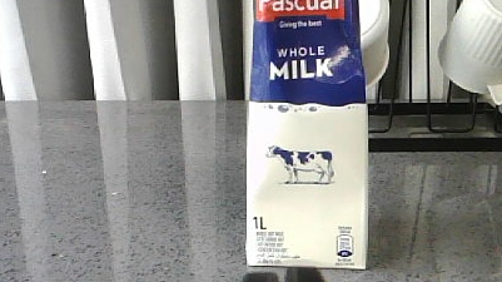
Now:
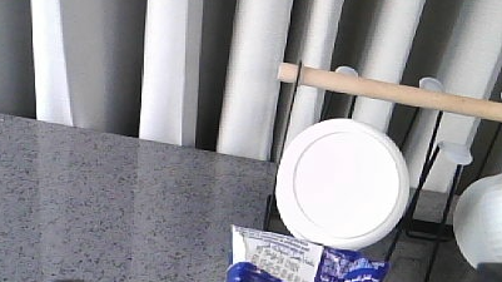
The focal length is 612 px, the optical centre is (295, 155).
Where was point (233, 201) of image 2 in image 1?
hidden
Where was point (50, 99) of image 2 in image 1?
[105, 78]
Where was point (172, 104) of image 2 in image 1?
[202, 62]
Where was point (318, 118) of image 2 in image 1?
hidden
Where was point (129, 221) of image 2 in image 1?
[183, 131]
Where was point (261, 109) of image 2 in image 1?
hidden
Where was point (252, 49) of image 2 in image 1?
out of view
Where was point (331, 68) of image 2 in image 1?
out of view
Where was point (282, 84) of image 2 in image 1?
hidden
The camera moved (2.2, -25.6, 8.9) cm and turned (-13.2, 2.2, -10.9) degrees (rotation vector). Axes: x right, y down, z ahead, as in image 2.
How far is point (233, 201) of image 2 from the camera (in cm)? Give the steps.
Same point in image 1: hidden, so can't triangulate
Depth ~ 58.4 cm
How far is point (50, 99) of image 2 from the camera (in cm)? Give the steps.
Same point in image 1: (105, 78)
Lens distortion: small
Corrected for the turn = (105, 78) rotated by (13.2, -2.2, 10.9) degrees = (99, -114)
Shift in y = -114 - 99 = -213 px
Pixels from centre = -114 - 155 = -269 px
Depth = (focal length * move down - pixels from centre * move ahead) / shift = (612 * (-25.6) - (-269) * 8.9) / (-213) = (-15667.2 - (-2394.1)) / (-213) = -13273.1 / (-213) = 62.3 cm
